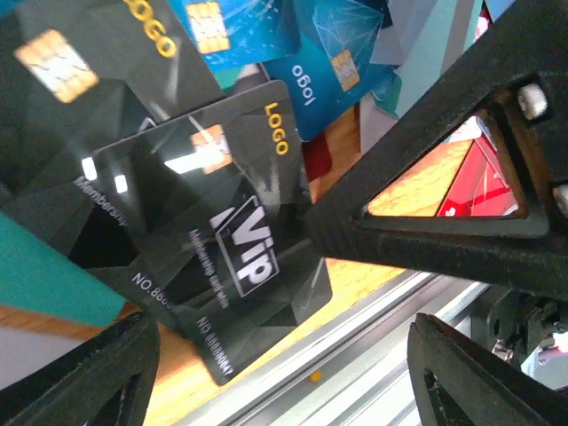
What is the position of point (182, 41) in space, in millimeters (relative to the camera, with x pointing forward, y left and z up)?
(80, 23, 39)

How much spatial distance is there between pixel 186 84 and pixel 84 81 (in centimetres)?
2.2

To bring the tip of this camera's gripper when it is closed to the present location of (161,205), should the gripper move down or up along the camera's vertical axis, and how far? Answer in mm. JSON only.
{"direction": "up", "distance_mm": 35}

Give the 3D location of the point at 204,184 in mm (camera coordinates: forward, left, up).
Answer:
(92, 20, 7)

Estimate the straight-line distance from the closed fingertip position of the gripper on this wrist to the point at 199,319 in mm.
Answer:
26

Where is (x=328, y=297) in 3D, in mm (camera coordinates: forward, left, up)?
(133, -18, -33)

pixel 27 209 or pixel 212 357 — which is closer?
pixel 27 209

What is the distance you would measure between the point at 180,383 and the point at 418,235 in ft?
0.272

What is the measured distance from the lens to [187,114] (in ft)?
0.278

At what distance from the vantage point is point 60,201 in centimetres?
7.4

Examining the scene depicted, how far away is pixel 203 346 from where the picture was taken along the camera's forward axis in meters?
0.106

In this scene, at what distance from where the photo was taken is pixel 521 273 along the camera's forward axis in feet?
0.246

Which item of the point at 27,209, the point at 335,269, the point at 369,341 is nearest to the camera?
the point at 27,209

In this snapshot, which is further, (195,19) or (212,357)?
(212,357)

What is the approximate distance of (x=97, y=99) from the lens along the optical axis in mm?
73

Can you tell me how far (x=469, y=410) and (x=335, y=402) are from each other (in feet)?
0.289

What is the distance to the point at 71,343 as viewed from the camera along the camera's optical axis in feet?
0.281

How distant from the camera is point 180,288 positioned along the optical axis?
97mm

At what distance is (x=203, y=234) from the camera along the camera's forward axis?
96mm

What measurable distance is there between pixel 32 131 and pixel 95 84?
0.015 metres

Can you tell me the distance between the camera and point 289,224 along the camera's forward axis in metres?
0.112

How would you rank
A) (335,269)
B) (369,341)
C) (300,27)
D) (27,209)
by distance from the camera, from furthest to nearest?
(369,341)
(335,269)
(300,27)
(27,209)

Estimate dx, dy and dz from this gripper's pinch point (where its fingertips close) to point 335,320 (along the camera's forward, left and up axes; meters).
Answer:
(0.065, -0.025, -0.017)

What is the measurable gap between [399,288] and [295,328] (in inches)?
3.26

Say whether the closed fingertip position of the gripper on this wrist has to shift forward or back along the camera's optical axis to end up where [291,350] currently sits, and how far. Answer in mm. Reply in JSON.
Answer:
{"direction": "forward", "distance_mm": 53}

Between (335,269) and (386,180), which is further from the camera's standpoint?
(335,269)
